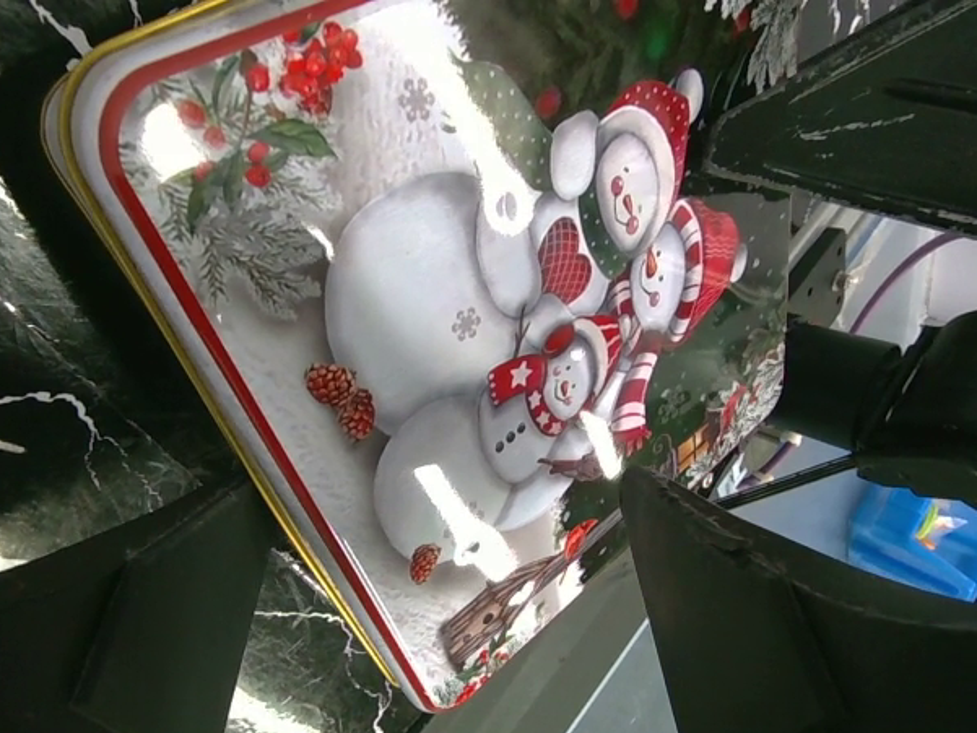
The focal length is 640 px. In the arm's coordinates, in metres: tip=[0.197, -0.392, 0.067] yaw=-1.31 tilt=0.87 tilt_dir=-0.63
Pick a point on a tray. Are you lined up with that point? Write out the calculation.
Tray: pixel (433, 275)
Going straight down, the gripper lands at: (451, 478)
Gap right in the image ≈ -0.013 m
Gap up in the image ≈ 0.050 m
Image right, in the arm's axes = (cos(yaw), sin(yaw)) = (cos(-1.31), sin(-1.31)) = (0.258, -0.966)
Image up, in the arm's axes = (-sin(yaw), cos(yaw)) = (0.966, 0.258)
Move = gap right * image right + gap up * image up = -0.013 * (0.258, -0.966) + 0.050 * (0.966, 0.258) = (0.045, 0.025) m
Target = tip + move = (0.197, -0.392) + (0.045, 0.025) = (0.242, -0.367) m
Distance to move = sqrt(0.045^2 + 0.025^2) = 0.051 m
Lined up (within 0.02 m)? 0.051 >= 0.02, so no
